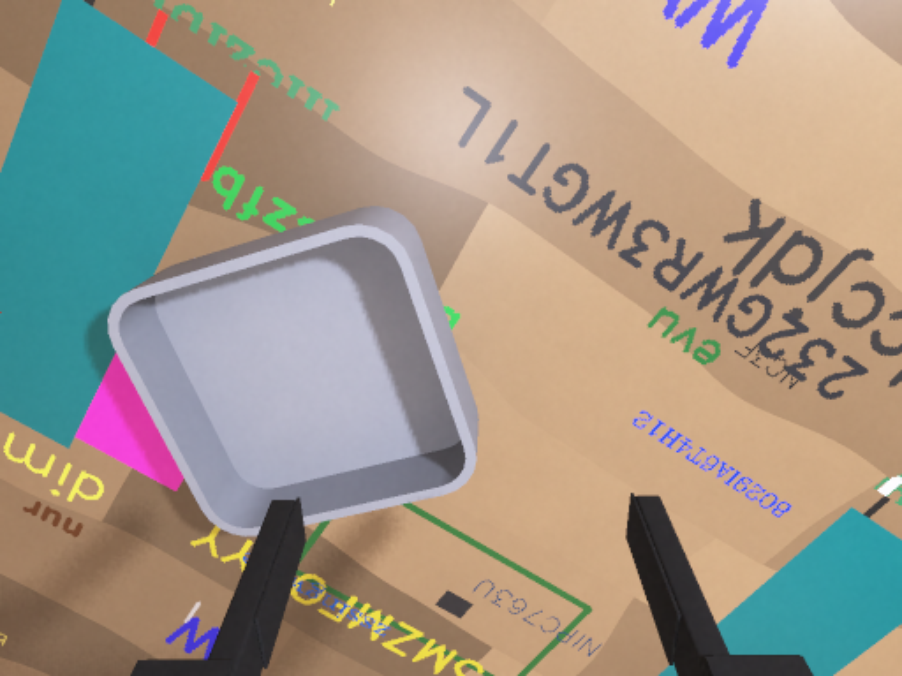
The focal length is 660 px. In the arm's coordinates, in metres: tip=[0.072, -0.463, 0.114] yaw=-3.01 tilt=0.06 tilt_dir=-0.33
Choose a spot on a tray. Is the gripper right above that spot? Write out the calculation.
Tray: at (303, 372)
Where the gripper would land: (477, 341)
Error right in the image ~ -0.066 m
Error up in the image ~ -0.012 m
Image right, in the arm's axes = (cos(yaw), sin(yaw)) = (cos(-3.01), sin(-3.01)) = (-0.991, -0.131)
Image up, in the arm's axes = (-sin(yaw), cos(yaw)) = (0.131, -0.991)
Move = error right * image right + error up * image up = -0.066 * (-0.991, -0.131) + (-0.012) * (0.131, -0.991) = (0.064, 0.021) m
Target = tip + move = (0.072, -0.463) + (0.064, 0.021) = (0.136, -0.442) m
Distance to move = sqrt(0.064**2 + 0.021**2) = 0.067 m
Lined up (within 0.02 m)? 0.067 >= 0.02, so no
